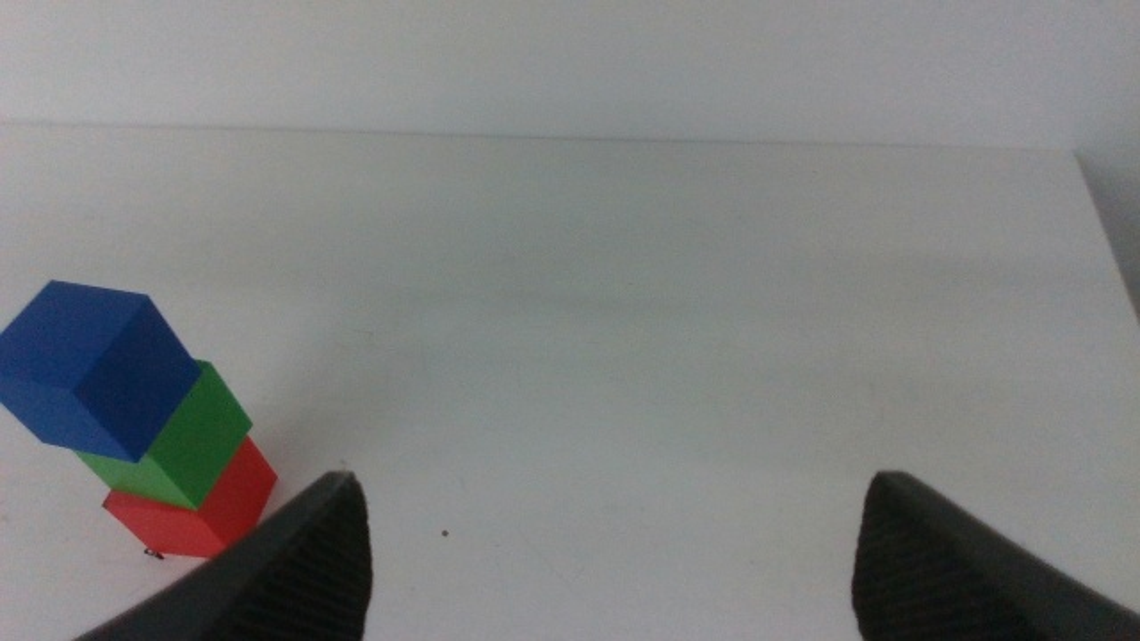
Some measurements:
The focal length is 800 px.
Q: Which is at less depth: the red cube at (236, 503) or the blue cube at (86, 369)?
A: the blue cube
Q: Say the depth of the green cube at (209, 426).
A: 0.37 metres
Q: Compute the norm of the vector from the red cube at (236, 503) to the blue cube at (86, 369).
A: 0.12 metres
